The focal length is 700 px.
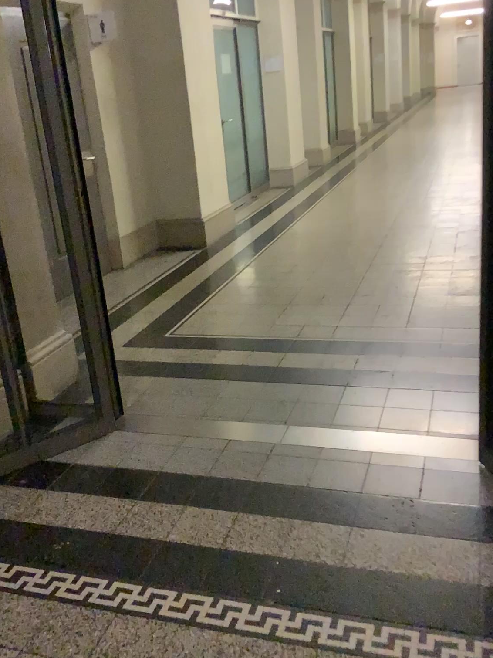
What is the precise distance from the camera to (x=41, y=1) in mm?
2557

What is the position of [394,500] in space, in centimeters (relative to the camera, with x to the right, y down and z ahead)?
(51, 60, 247)

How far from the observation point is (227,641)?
1.94m

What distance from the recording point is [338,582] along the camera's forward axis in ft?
6.95

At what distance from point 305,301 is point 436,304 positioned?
840 mm

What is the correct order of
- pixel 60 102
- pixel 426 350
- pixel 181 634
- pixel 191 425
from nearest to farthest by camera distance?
pixel 181 634 < pixel 60 102 < pixel 191 425 < pixel 426 350

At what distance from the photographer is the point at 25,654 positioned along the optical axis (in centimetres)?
195

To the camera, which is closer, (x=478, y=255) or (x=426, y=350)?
(x=478, y=255)

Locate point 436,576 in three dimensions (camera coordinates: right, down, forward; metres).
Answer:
(0.56, 0.73, 2.11)

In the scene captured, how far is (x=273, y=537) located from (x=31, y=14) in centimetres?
210

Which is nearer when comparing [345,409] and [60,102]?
[60,102]

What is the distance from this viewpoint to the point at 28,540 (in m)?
2.45

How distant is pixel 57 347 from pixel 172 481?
123 cm

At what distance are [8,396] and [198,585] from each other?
4.81 ft

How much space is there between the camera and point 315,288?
4.84 metres

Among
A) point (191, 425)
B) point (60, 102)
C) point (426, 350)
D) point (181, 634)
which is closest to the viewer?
point (181, 634)

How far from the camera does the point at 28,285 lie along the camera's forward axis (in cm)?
346

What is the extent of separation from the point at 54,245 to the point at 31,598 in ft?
6.19

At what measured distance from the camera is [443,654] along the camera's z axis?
183 centimetres

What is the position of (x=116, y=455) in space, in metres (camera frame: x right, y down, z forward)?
(-0.55, 0.53, 2.95)

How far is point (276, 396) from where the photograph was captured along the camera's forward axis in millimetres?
3369

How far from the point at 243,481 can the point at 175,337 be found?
1689mm

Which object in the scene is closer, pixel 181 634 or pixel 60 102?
pixel 181 634
